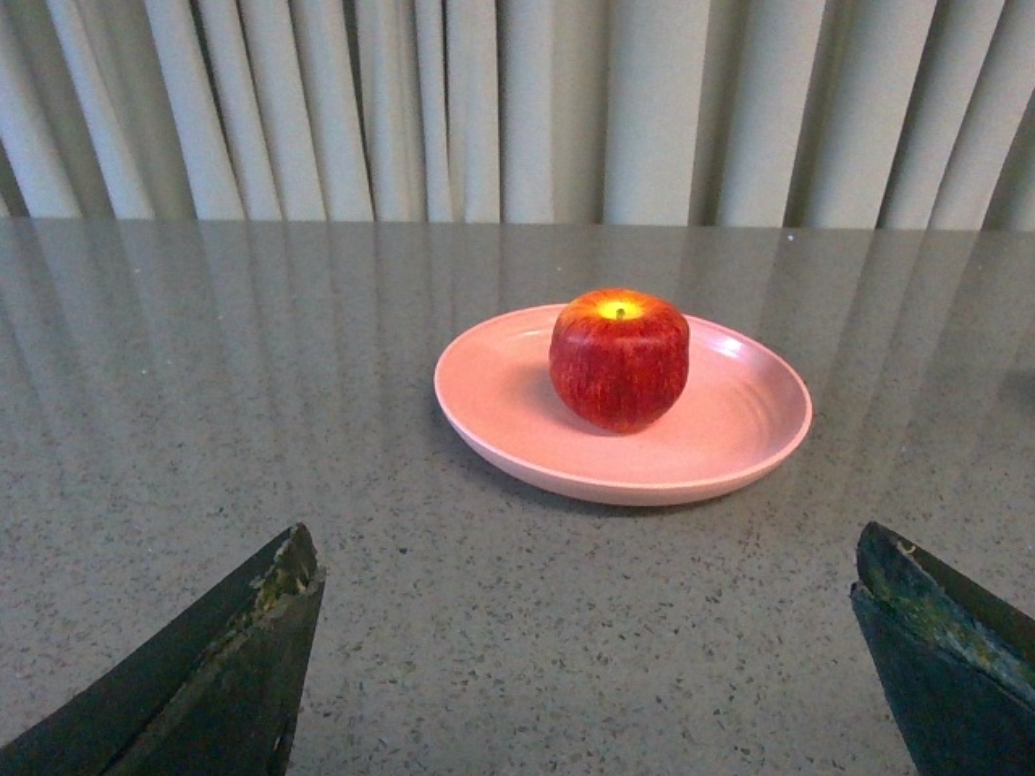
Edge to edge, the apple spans 0.070 m.
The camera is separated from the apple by 0.304 m.
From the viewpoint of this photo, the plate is 0.343 m away.
